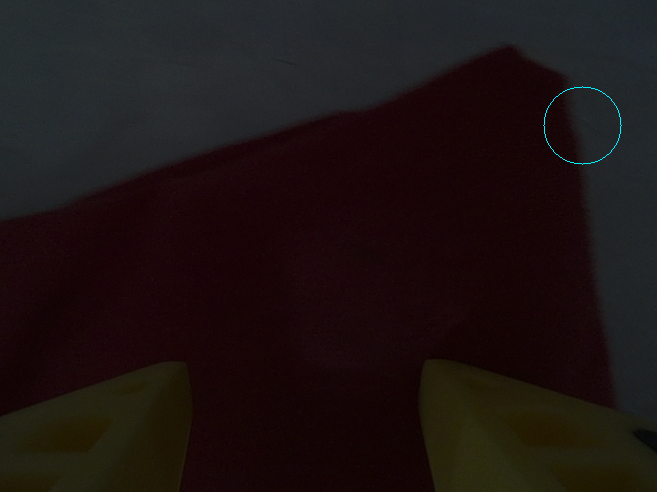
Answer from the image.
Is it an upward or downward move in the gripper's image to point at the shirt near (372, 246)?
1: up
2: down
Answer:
1
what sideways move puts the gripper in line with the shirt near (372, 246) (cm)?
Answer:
Right: 1.8 cm.
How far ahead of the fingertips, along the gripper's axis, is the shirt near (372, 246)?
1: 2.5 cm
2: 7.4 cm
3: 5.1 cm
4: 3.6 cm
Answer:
4
